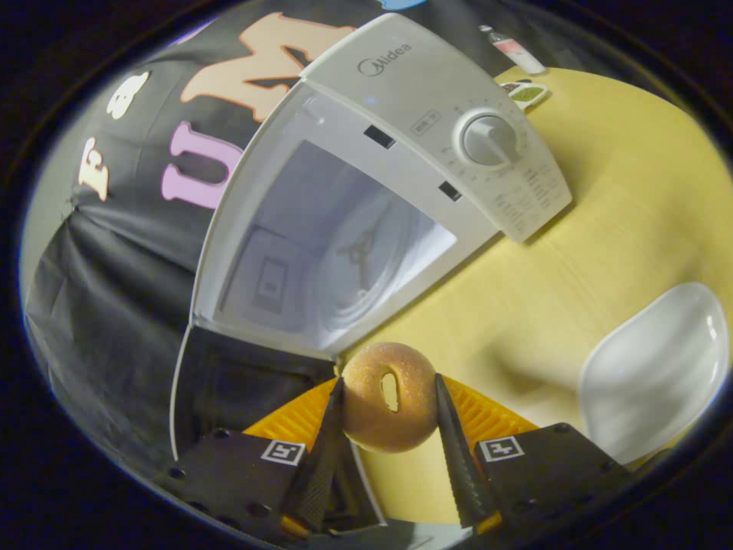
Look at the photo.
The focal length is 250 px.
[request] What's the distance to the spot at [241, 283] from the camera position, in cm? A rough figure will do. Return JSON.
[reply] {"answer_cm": 34}
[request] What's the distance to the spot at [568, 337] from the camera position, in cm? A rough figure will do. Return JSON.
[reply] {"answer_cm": 14}
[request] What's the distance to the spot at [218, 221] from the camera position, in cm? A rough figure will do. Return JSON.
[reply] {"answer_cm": 18}
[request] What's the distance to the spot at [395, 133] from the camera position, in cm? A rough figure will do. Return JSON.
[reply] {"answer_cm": 13}
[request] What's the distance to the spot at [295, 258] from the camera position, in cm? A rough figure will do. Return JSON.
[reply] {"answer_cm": 46}
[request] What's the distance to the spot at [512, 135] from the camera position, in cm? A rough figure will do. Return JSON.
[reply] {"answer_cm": 12}
